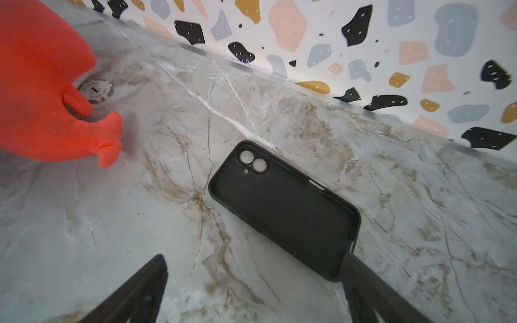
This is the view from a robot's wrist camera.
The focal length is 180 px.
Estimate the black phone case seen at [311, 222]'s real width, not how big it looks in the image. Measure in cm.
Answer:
~7.6 centimetres
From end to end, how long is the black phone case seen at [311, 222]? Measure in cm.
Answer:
~15.4 centimetres
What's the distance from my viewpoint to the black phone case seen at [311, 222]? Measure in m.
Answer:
~0.184 metres
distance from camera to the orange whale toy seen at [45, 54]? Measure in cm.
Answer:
~17.9 centimetres
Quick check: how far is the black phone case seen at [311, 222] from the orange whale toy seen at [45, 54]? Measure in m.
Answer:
~0.308 metres
